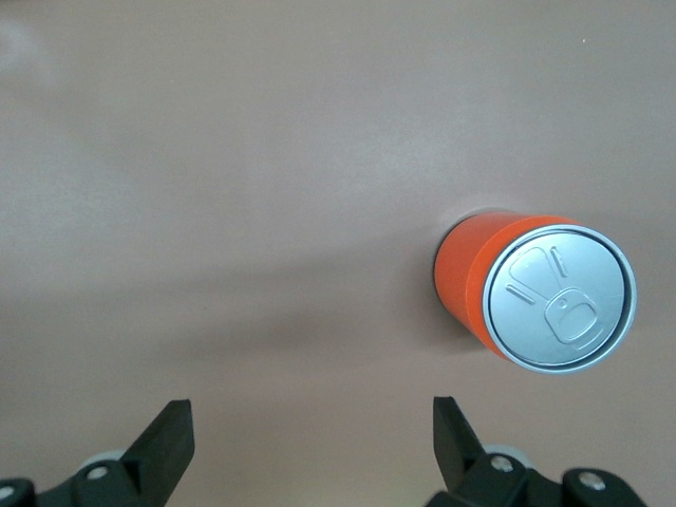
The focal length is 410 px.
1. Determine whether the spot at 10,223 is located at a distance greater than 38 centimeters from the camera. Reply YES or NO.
YES
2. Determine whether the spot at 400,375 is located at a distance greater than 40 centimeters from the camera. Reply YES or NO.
YES
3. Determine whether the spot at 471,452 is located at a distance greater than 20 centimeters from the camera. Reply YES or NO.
NO
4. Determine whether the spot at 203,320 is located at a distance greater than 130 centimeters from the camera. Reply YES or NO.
NO
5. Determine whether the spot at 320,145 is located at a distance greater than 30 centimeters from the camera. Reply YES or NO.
YES
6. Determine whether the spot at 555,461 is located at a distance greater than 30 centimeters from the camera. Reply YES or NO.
YES
